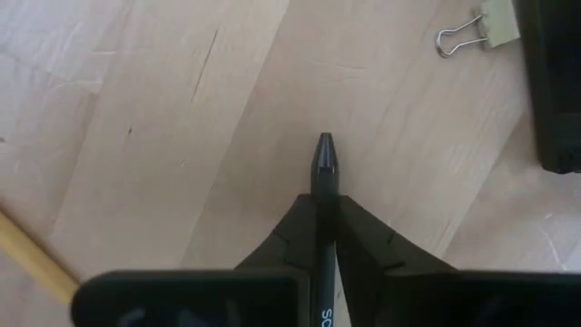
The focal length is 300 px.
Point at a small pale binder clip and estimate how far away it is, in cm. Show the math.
Location: (495, 17)
Endpoints: (438, 35), (516, 18)
Size in the image = sqrt((516 - 438)**2 + (35 - 18)**2) = 80 px
Physical size ~ 2.3 cm
Depth = focal length * physical size / size in the image = 300 * 2.3 / 80 = 8.6 cm
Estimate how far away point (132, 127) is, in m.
0.088
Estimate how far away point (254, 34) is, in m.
0.084
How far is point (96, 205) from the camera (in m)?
0.093
